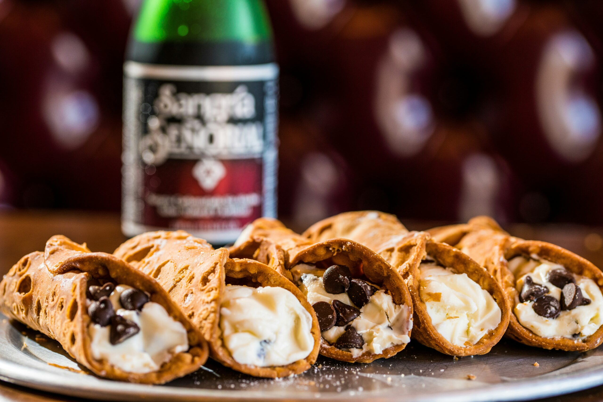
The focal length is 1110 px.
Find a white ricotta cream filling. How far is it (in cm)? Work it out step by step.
Location: (369, 320)
Endpoints: (299, 288), (409, 339)
Apparent span = √((409 − 299)² + (339 − 288)²) = 121 px
Real span ≈ 3.9 cm
Distance from the camera = focal length × real span ÷ apparent span = 1110 × 3.9 ÷ 121 = 35.8 cm
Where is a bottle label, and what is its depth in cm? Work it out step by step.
Location: (199, 148)
Endpoints: (185, 229), (212, 67)
Apparent span = √((212 − 185)² + (229 − 67)²) = 164 px
Real span ≈ 7.3 cm
Distance from the camera = focal length × real span ÷ apparent span = 1110 × 7.3 ÷ 164 = 49.4 cm
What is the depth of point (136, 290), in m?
0.333
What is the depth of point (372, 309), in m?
0.361
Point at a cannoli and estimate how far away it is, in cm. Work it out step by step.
Location: (231, 303)
Endpoints: (132, 238), (315, 361)
Apparent span = √((315 − 132)² + (361 − 238)²) = 220 px
Real span ≈ 6.9 cm
Distance from the camera = focal length × real span ÷ apparent span = 1110 × 6.9 ÷ 220 = 34.8 cm
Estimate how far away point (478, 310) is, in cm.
36.8
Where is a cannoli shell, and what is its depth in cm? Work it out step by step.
Location: (207, 288)
Endpoints: (138, 235), (311, 364)
Apparent span = √((311 − 138)² + (364 − 235)²) = 216 px
Real span ≈ 6.9 cm
Distance from the camera = focal length × real span ÷ apparent span = 1110 × 6.9 ÷ 216 = 35.5 cm
